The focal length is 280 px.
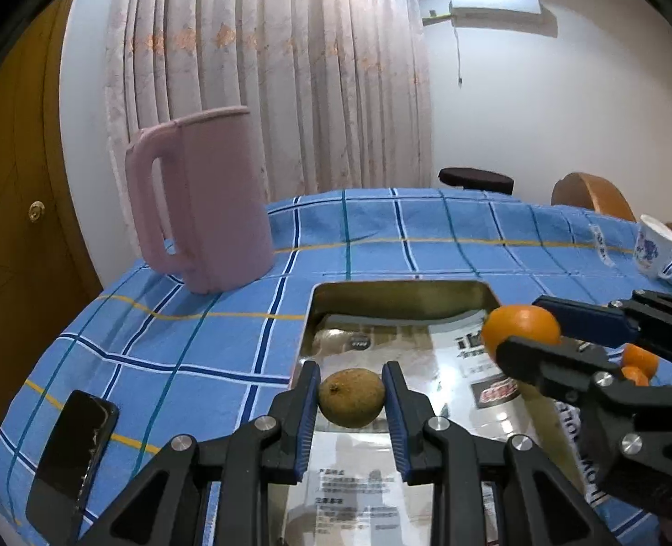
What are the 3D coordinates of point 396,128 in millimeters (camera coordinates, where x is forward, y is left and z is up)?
(1907, -446, 1113)

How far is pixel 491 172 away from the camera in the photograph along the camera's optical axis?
202.9 cm

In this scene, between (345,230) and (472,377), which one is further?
(345,230)

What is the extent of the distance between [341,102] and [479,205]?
3.770ft

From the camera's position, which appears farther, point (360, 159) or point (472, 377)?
point (360, 159)

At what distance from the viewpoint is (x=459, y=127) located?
2.180 metres

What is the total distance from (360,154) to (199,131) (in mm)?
1445

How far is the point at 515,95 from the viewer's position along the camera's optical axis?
171.9 centimetres

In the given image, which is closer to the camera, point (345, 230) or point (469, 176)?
point (345, 230)

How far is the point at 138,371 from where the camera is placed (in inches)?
8.07

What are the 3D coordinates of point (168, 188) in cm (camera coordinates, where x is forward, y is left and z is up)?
(26.7, 18.8, 9.9)

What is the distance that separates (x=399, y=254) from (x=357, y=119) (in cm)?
137.5

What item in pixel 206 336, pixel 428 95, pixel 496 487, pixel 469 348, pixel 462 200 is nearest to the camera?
pixel 496 487

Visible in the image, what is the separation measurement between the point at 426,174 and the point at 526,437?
104.82 inches

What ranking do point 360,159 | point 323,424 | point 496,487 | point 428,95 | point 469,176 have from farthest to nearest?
point 428,95
point 469,176
point 360,159
point 323,424
point 496,487

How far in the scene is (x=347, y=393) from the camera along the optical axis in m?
0.098

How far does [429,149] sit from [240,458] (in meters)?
2.715

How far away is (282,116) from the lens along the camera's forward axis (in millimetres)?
1090

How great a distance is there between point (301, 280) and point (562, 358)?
0.284 metres

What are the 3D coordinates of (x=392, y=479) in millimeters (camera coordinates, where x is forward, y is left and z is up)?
(126, -31, -116)

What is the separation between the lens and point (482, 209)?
39.5cm

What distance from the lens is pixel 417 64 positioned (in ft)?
6.052

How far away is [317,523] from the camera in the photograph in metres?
0.104
